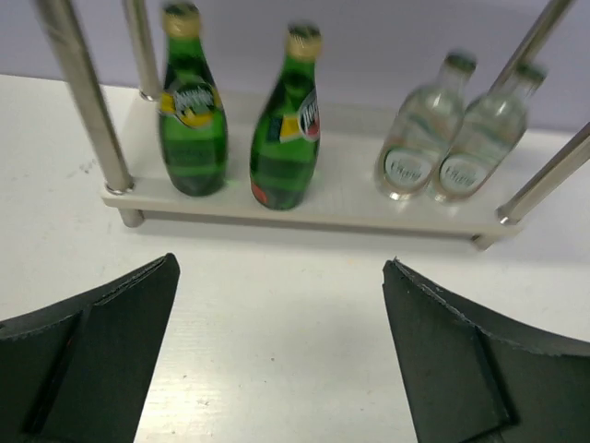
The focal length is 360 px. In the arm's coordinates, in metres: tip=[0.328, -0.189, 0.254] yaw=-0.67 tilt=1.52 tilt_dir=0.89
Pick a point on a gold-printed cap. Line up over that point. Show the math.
Gold-printed cap: pixel (304, 37)
Where the gripper would land: (246, 393)
Error right in the picture ≈ 0.012 m
Error up in the picture ≈ 0.194 m
Picture right, in the arm's axes = (cos(yaw), sin(yaw)) = (cos(-0.67), sin(-0.67)) = (0.784, -0.621)
Picture up, in the arm's axes = (-sin(yaw), cos(yaw)) = (0.621, 0.784)
Move = error right × picture right + error up × picture up = 0.012 × (0.784, -0.621) + 0.194 × (0.621, 0.784) = (0.130, 0.145) m
Target = tip + move = (0.328, -0.189) + (0.130, 0.145) = (0.458, -0.044) m
Length of the move = √(0.130² + 0.145²) = 0.195 m
Lined up before the move (within 0.02 m)? 0.195 ≥ 0.02, so no
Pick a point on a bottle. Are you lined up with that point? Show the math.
Bottle: pixel (286, 142)
Where the gripper would land: (246, 393)
Error right in the picture ≈ 0.011 m
Error up in the picture ≈ 0.173 m
Picture right, in the arm's axes = (cos(yaw), sin(yaw)) = (cos(-0.67), sin(-0.67)) = (0.784, -0.621)
Picture up, in the arm's axes = (-sin(yaw), cos(yaw)) = (0.621, 0.784)
Move = error right × picture right + error up × picture up = 0.011 × (0.784, -0.621) + 0.173 × (0.621, 0.784) = (0.116, 0.129) m
Target = tip + move = (0.328, -0.189) + (0.116, 0.129) = (0.444, -0.060) m
Length of the move = √(0.116² + 0.129²) = 0.173 m
Lined up (within 0.02 m)? 0.173 ≥ 0.02, so no
